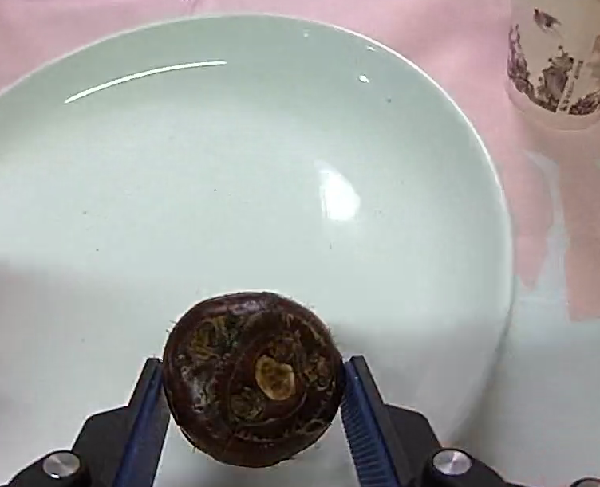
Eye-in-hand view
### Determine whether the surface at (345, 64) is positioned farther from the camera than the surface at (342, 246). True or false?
True.

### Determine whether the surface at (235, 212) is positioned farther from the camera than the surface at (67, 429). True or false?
True.

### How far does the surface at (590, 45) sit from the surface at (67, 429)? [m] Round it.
0.24

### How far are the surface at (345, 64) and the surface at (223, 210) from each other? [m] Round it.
0.08

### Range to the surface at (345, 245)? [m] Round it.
0.18

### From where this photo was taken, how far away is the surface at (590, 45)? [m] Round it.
0.16

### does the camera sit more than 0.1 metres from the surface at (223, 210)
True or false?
True.

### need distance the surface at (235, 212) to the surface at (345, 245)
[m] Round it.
0.04

